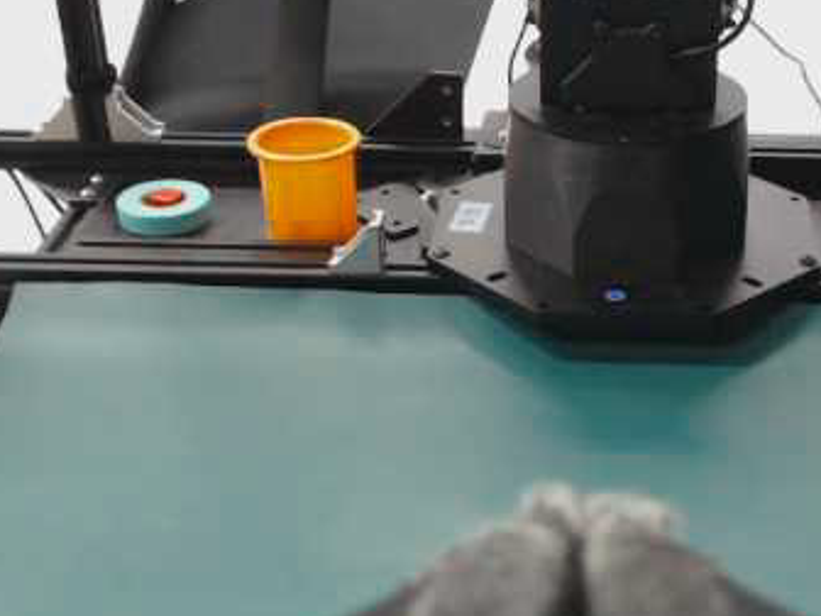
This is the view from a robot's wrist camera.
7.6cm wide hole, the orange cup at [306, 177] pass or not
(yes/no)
Yes

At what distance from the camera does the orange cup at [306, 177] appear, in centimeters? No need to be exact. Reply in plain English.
The estimated depth of the orange cup at [306, 177] from the camera is 87cm.

